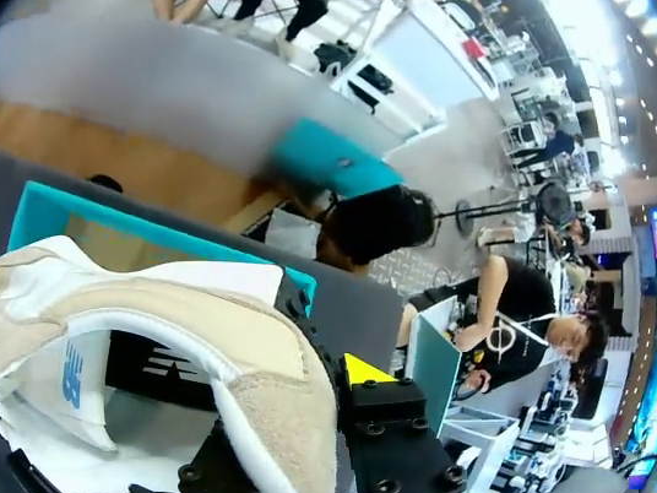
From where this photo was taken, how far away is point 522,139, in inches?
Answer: 127 in.
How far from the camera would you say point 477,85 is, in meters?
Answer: 0.61 m.
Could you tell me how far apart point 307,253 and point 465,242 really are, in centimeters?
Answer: 179 cm.
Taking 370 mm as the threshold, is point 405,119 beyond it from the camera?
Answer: Yep.
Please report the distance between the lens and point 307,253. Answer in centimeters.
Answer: 102 cm.
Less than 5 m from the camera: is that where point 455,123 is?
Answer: Yep.
